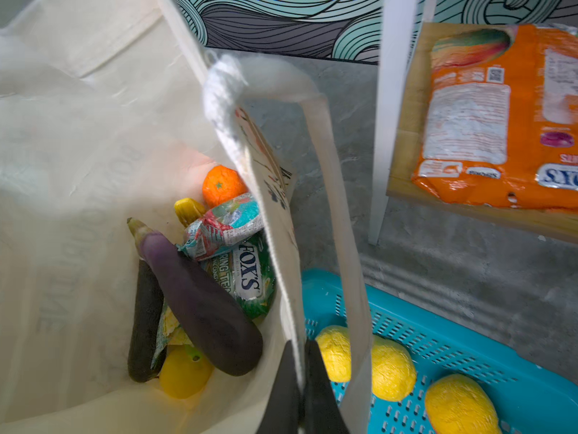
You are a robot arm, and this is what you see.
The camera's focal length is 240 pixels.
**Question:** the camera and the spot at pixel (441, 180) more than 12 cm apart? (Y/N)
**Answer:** Y.

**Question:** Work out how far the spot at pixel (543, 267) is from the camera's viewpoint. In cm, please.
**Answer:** About 28.8 cm.

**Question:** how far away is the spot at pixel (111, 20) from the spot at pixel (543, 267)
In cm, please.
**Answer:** About 47.3 cm.

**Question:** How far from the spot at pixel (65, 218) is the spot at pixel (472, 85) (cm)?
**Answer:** About 36.4 cm.

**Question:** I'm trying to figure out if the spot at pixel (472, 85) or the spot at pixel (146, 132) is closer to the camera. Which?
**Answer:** The spot at pixel (472, 85).

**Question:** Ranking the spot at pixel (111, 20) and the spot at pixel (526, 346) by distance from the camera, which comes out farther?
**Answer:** The spot at pixel (526, 346).

